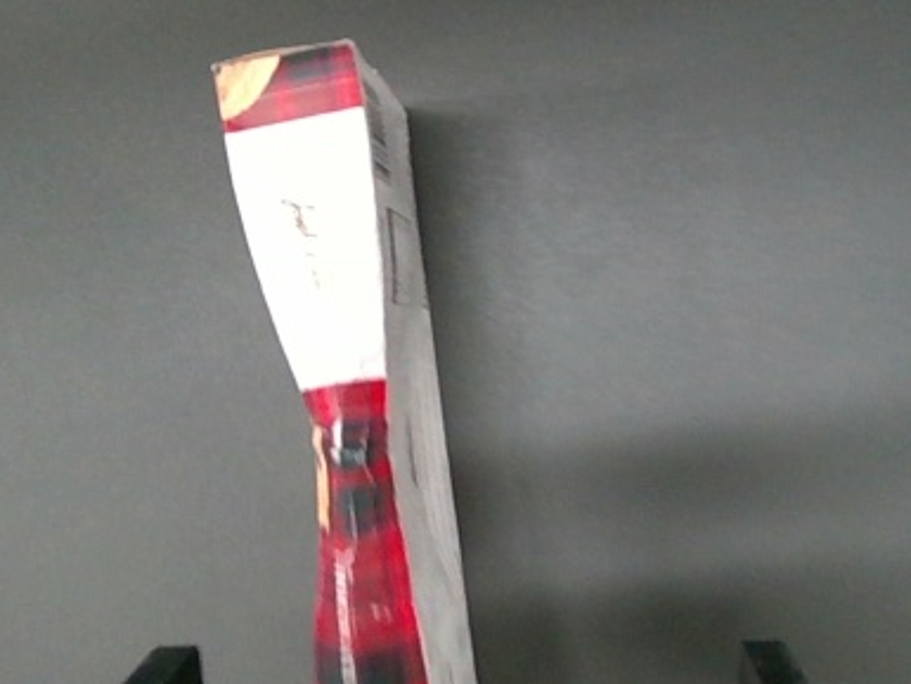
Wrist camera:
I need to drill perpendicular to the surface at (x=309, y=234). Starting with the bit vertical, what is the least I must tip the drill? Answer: 4°.
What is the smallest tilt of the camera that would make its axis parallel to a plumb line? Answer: 10°.
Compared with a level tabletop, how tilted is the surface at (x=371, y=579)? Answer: 25°.
